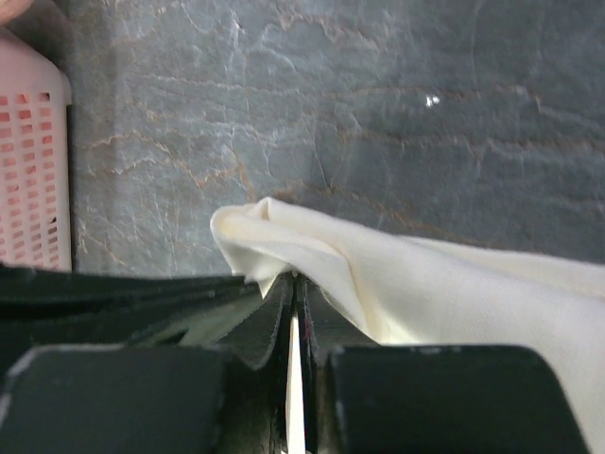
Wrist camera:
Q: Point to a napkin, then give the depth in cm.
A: (425, 284), 13.0cm
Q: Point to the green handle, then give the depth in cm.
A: not in frame
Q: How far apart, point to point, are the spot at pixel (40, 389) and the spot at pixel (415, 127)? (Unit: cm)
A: 12.3
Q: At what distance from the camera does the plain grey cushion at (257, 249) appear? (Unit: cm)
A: not visible
